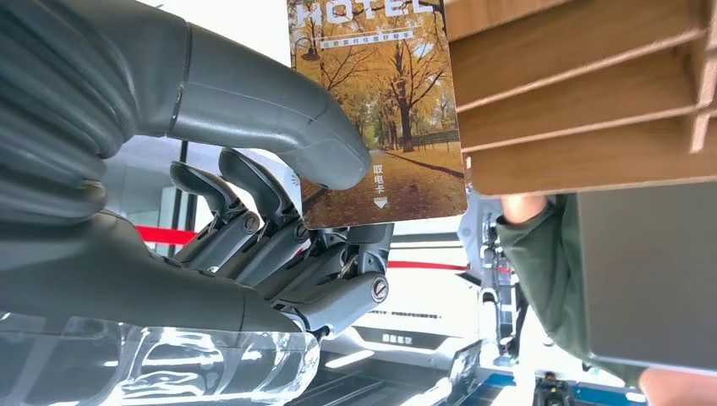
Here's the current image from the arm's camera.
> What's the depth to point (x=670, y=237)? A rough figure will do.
approximately 23 centimetres
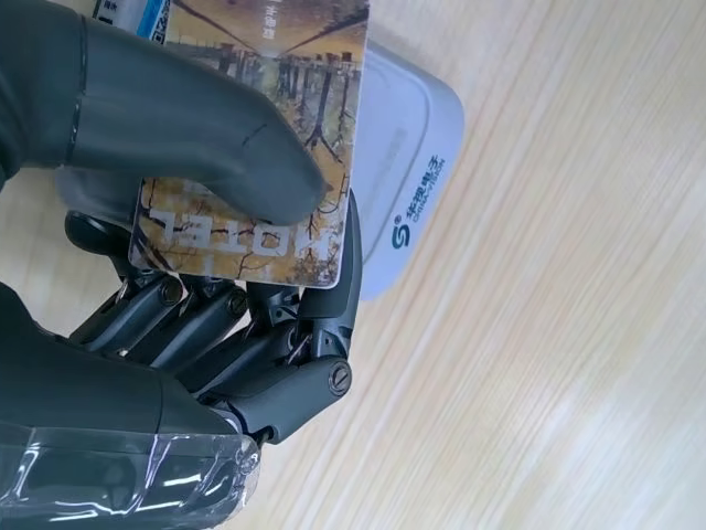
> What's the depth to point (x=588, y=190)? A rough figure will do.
approximately 23 centimetres
